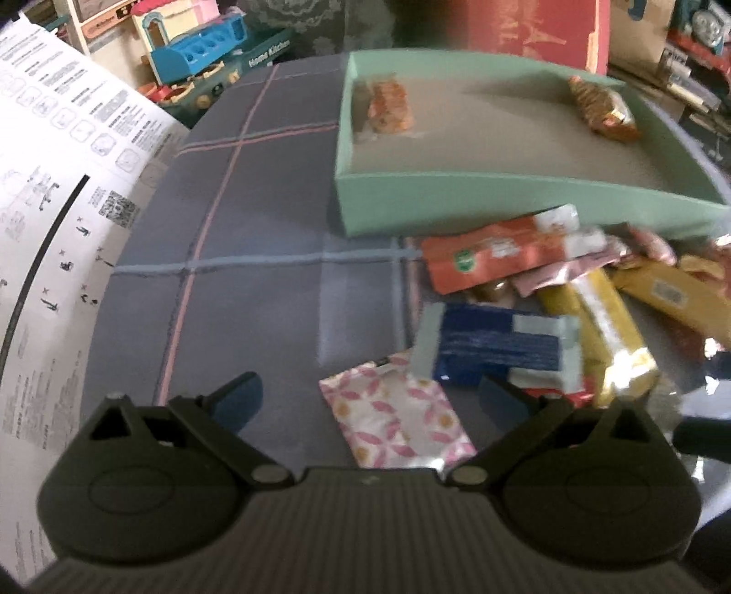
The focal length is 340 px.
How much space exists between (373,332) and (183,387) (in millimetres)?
127

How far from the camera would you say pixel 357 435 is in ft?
0.541

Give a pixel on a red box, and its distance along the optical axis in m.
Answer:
(530, 27), 0.445 m

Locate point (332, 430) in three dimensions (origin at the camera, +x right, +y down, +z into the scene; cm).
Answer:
(-2.0, 7.5, 17.4)

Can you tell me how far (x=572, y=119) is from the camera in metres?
0.321

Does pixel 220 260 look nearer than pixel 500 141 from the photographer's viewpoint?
Yes

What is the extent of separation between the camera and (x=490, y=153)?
0.281 metres

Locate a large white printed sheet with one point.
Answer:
[55,192]

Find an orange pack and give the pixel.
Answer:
(494, 255)

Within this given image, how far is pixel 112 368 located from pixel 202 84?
62.4 centimetres

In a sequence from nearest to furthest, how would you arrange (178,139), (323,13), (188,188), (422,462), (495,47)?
(422,462) < (188,188) < (178,139) < (495,47) < (323,13)

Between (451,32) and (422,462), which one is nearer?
(422,462)

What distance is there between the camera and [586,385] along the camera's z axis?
0.533 ft

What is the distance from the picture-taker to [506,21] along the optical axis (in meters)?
0.450

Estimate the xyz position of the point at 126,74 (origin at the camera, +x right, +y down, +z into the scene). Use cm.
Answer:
(-57.7, -52.1, 52.3)

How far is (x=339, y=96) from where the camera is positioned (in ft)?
1.176

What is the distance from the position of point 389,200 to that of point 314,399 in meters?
0.129

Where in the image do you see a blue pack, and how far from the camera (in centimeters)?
(494, 347), 17.3 centimeters

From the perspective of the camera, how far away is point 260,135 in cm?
32.8

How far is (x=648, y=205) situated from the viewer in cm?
19.5

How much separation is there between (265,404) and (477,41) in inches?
26.75

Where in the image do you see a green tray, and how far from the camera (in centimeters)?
(457, 194), 20.5 centimeters

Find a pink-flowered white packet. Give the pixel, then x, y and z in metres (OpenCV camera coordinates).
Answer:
(397,416), at (0.015, 0.063, 0.166)
